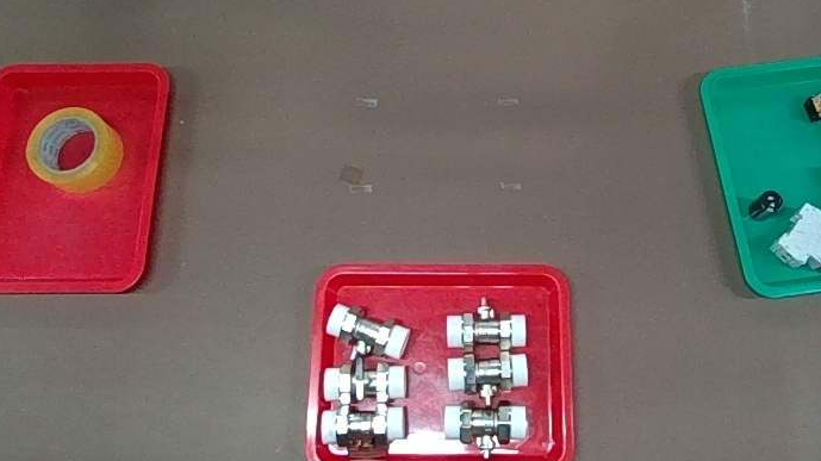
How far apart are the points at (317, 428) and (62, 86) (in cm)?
63.3
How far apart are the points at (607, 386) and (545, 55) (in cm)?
48.4
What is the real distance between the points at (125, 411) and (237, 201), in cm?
30.6
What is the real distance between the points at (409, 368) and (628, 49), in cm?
56.5
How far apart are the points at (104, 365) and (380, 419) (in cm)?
38.1
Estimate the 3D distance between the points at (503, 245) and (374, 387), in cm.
25.9
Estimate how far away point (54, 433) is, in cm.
99.7
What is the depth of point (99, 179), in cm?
110.3
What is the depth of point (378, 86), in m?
1.159
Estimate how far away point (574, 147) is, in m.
1.122
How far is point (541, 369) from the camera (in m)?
1.022
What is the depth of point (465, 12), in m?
1.195
